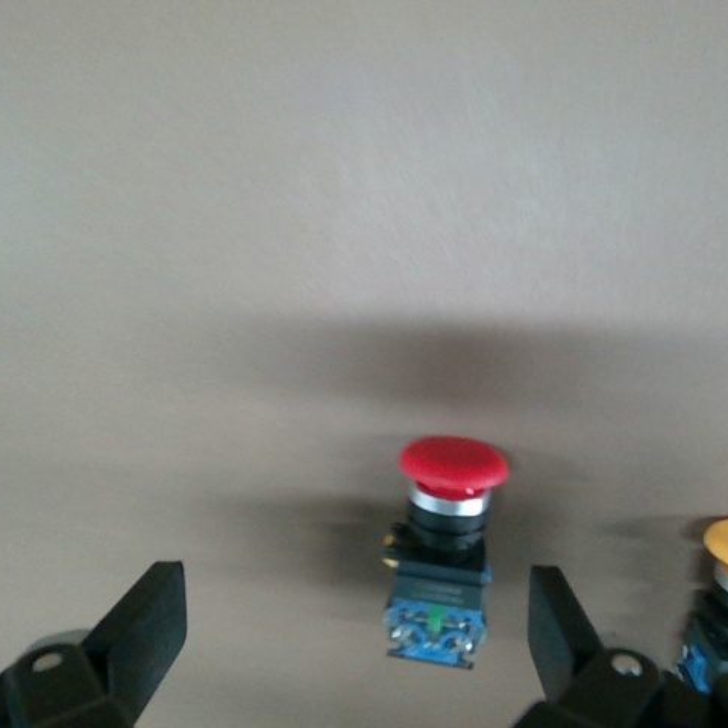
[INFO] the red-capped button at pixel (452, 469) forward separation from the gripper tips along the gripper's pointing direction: 3.9 cm
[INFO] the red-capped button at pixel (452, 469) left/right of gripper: right
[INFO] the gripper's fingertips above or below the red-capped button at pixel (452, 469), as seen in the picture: below
